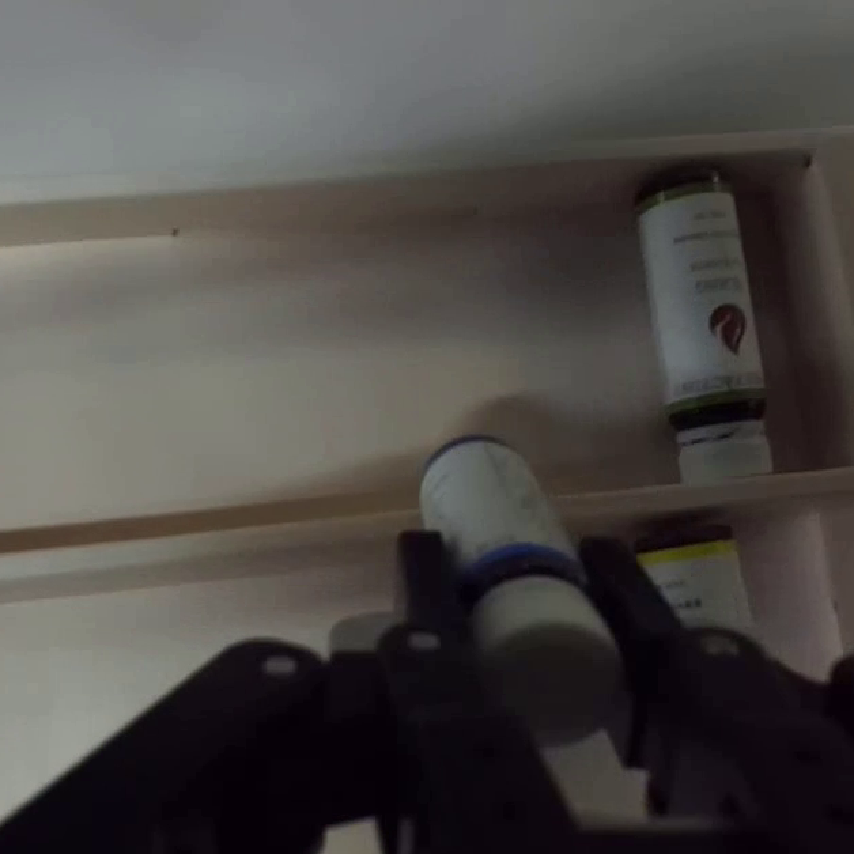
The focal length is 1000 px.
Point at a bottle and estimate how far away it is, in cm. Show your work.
Location: (686, 206)
Edge pixels: (680, 170), (728, 477)
Apparent size = sqrt((728 - 680)**2 + (477 - 170)**2) = 311 px
Physical size ~ 7.7 cm
Depth = focal length * physical size / apparent size = 1000 * 7.7 / 311 = 24.8 cm
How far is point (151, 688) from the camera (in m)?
0.240
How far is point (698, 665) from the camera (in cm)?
12.3
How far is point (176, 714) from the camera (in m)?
0.110
